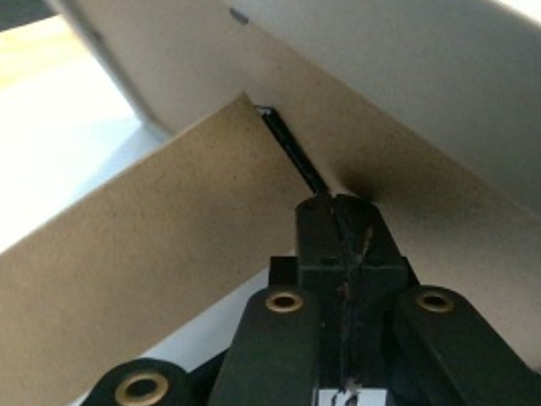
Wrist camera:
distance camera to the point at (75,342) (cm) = 11.6
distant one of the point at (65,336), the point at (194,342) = point at (194,342)
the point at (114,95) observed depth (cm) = 30.5
